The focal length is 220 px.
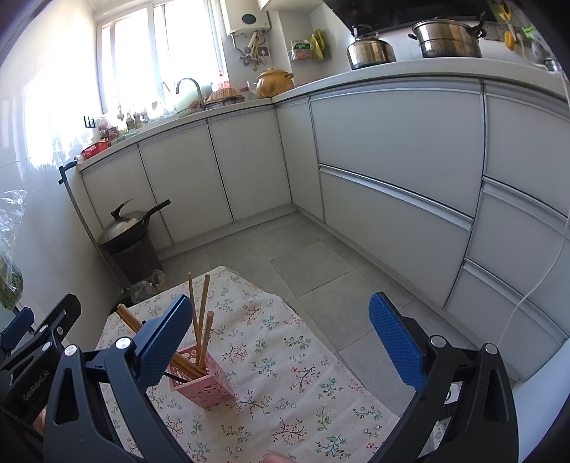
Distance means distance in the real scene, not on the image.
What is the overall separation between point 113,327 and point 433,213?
3.220 ft

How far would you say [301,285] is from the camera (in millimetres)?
921

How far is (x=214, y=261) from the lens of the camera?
118.4 centimetres

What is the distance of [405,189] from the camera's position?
1.870 feet

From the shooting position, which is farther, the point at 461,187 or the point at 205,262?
the point at 205,262

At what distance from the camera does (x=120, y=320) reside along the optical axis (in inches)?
19.68

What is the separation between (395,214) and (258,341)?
561 millimetres

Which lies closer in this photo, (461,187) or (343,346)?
(461,187)

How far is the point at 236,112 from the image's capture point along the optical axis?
1.074 metres

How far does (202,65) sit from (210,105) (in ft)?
1.989

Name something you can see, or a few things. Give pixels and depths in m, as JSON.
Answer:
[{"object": "small cloth-covered table", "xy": [303, 391], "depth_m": 0.308}, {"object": "grey tiled floor", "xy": [303, 256], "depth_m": 1.089}, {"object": "holder", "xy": [205, 378], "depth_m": 0.256}]

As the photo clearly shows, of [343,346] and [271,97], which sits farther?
[271,97]

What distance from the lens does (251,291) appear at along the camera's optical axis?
578 millimetres

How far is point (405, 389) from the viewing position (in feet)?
1.440

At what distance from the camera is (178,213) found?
3.885 ft

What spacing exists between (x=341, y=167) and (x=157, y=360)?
0.882m

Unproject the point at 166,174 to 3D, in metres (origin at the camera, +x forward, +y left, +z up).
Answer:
(1.060, 0.637, 0.339)

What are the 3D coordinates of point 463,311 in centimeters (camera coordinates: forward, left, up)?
(45.7, -54.2, -22.6)
